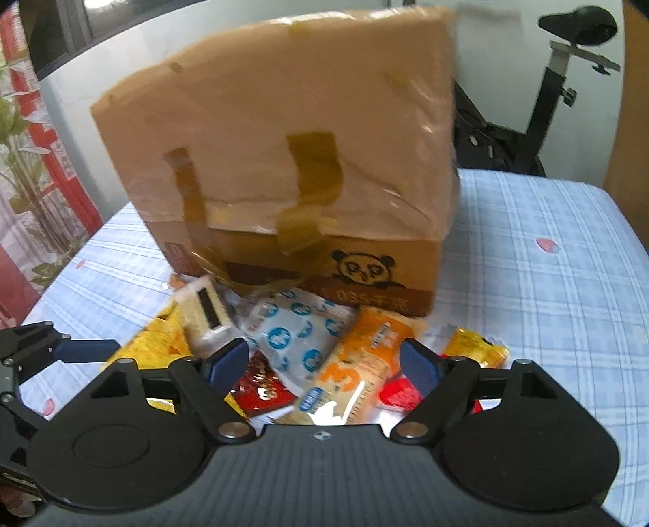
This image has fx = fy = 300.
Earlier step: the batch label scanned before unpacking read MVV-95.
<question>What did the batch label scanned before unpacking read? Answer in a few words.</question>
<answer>MVV-95</answer>
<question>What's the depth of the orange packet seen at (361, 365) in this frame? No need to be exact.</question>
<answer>about 19 cm</answer>
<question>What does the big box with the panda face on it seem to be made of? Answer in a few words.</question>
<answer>Brown cardboard</answer>
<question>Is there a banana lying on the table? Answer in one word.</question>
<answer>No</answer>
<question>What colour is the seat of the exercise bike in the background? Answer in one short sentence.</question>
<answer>The seat is black.</answer>
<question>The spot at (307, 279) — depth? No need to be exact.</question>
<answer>about 25 cm</answer>
